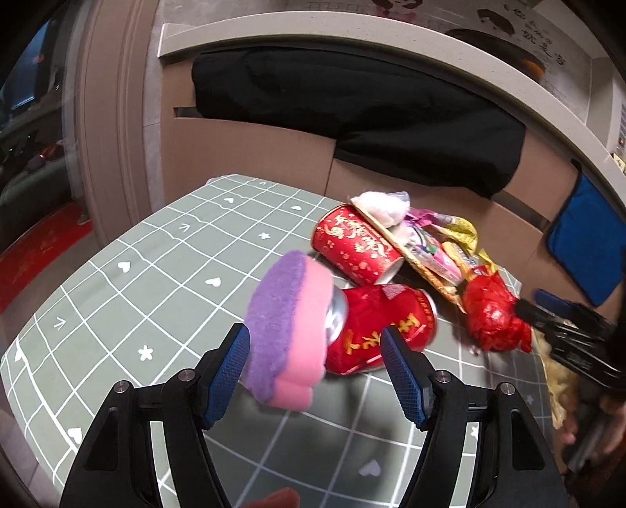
Estimate depth: the spot at x=237, y=217. Measure in inches. No need to be exact. Tell me briefly.
=> 12 inches from the camera.
Of the two, the spot at x=325, y=60 and the spot at x=148, y=155, which one is farther back? Tell me briefly.
=> It's the spot at x=148, y=155.
Is the spot at x=305, y=407 more distant from the camera than 9 inches? (Y/N)
=> N
Taking 22 inches as the threshold, is the spot at x=323, y=188 beyond it from the camera? (Y/N)
=> N
In this picture, how far from the camera is the spot at x=297, y=93? Measure in inches. No need to be exact. Tell me briefly.
=> Roughly 13 inches.
Give me the range from the camera to the spot at x=245, y=159. Measure in inches. No need to be exact. Tell me briefly.
=> The spot at x=245, y=159 sits about 18 inches away.
Measure the straight-line distance from the spot at x=148, y=155 to the spot at x=305, y=407. Measure in inches. No need to be exact. Tell me briefly.
=> roughly 27 inches
